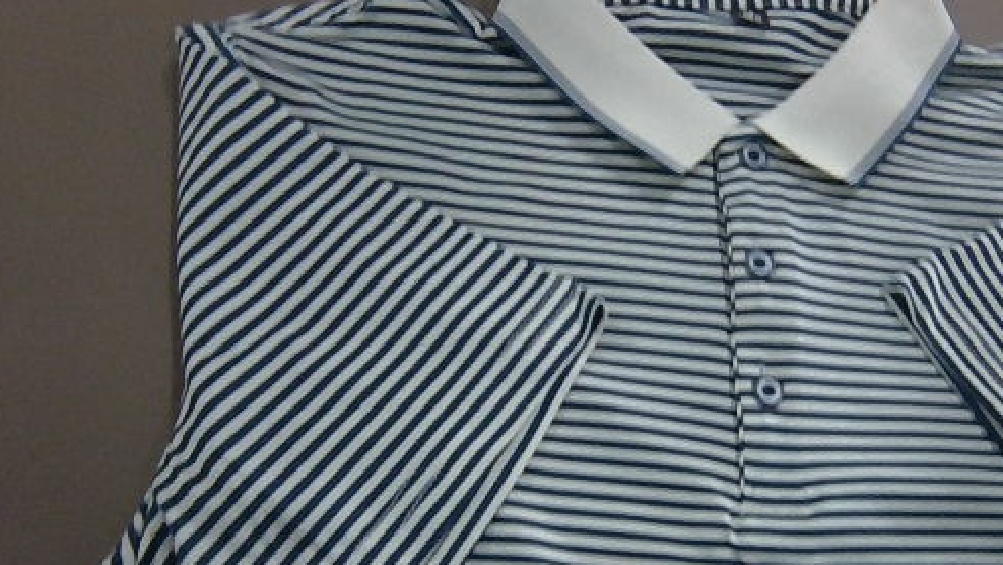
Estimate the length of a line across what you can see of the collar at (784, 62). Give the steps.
Actual size ≈ 17.2 cm
Opposite edges: (527, 52), (941, 69)
Apparent size = √((941 − 527)² + (69 − 52)²) = 414 px
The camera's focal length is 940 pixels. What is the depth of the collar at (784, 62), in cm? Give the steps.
Distance from the camera = focal length × actual size / apparent size = 940 × 17.2 / 414 = 39.1 cm
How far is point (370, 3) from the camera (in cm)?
36.1
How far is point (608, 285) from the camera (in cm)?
34.6
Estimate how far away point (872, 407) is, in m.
0.35
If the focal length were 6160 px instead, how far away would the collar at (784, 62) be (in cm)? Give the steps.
Distance from the camera = focal length × actual size / apparent size = 6160 × 17.2 / 414 = 255.9 cm
